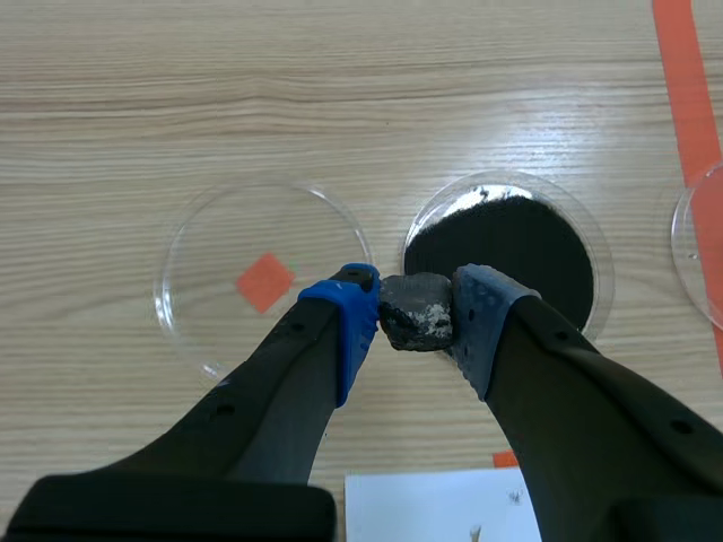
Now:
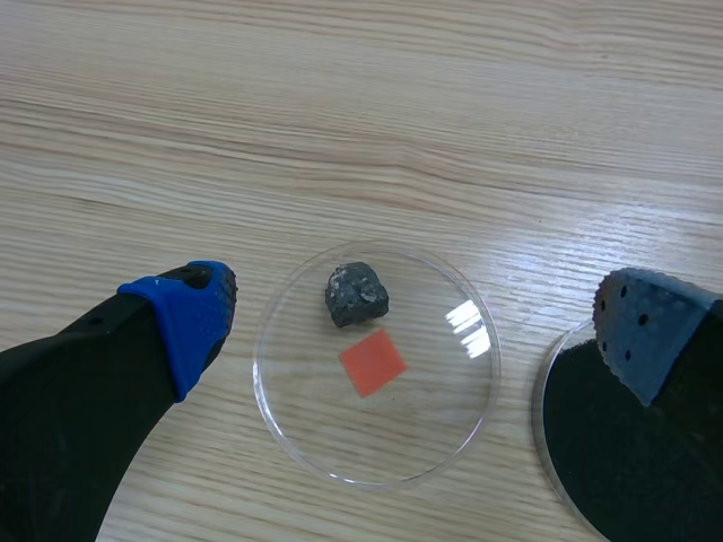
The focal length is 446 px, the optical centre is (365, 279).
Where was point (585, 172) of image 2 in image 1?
[421, 72]
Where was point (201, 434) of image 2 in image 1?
[123, 367]
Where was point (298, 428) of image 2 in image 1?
[204, 344]
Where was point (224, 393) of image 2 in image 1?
[135, 329]
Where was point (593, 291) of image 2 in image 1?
[441, 176]
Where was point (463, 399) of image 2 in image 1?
hidden
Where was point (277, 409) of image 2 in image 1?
[183, 332]
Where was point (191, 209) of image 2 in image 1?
[66, 174]
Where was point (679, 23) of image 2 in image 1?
out of view
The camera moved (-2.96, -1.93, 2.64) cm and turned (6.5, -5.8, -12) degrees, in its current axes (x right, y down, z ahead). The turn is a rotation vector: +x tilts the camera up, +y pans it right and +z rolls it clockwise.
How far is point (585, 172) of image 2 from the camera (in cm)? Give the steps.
Same point in image 1: (421, 72)
Lens distortion: small
Corrected for the turn = (421, 72) rotated by (-6.5, 5.8, 12) degrees = (500, 147)
Shift in x = 500 - 585 = -85 px
Pixels from centre = 500 - 365 = 135 px
Depth = (focal length * move right - pixels from centre * move ahead) / shift = (446 * (-2.96) - 135 * 2.64) / (-85) = (-1320.16 - 356.4) / (-85) = -1676.56 / (-85) = 19.7 cm
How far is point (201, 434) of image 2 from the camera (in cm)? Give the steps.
Same point in image 1: (123, 367)
Lens distortion: small
Corrected for the turn = (123, 367) rotated by (-6.5, 5.8, 12) degrees = (156, 368)
Shift in y = 368 - 434 = -66 px
Pixels from centre = 368 - 279 = 89 px
Depth = (focal length * move down - pixels from centre * move ahead) / shift = (446 * (-1.93) - 89 * 2.64) / (-66) = (-860.78 - 234.96) / (-66) = -1095.74 / (-66) = 16.6 cm
